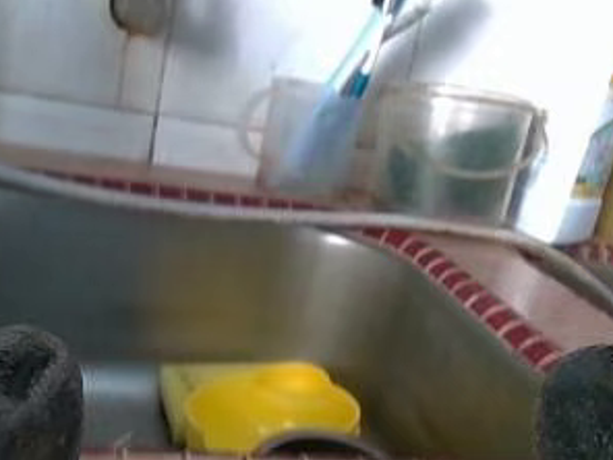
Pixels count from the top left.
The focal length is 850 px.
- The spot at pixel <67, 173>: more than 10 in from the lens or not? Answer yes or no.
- Yes.
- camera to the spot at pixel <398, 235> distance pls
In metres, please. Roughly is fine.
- 0.59 m.
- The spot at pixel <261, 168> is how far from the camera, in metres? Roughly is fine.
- 0.63 m.
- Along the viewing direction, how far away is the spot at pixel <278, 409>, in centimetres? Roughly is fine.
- 52 cm.
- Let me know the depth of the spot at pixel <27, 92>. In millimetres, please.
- 599 mm.
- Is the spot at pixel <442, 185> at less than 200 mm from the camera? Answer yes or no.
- No.
